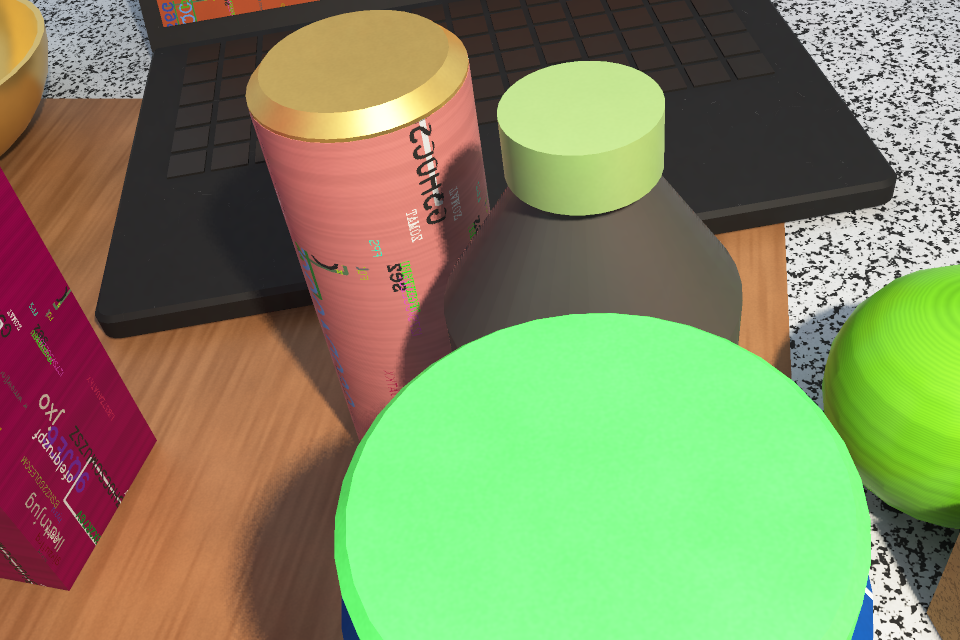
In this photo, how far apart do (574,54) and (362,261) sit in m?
0.246

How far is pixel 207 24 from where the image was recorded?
19.64 inches

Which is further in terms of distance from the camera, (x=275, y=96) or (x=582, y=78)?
(x=275, y=96)

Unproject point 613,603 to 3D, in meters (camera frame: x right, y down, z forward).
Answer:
(0.016, 0.034, 0.118)

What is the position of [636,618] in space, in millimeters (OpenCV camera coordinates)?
(19, 35, 116)

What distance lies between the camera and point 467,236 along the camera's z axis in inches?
9.67

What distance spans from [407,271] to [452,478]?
113 mm

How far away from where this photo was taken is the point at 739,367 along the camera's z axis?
0.142m

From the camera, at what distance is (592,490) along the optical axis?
13.0 centimetres

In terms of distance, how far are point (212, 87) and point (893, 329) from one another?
0.337 metres

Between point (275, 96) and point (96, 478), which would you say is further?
point (96, 478)

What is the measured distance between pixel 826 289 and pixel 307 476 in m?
0.189

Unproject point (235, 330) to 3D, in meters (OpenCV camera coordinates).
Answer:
(-0.091, 0.004, 0.364)

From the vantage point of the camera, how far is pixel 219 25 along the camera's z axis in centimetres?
49.9

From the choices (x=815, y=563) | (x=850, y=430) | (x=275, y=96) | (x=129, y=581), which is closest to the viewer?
(x=815, y=563)

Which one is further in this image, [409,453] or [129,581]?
[129,581]

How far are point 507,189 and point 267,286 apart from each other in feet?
0.619

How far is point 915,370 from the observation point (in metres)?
0.240

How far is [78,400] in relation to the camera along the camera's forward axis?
28.8 cm

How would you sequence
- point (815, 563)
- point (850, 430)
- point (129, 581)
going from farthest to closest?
1. point (129, 581)
2. point (850, 430)
3. point (815, 563)

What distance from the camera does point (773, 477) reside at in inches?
5.04

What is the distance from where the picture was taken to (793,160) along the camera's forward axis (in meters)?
0.376

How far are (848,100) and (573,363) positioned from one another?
0.325m
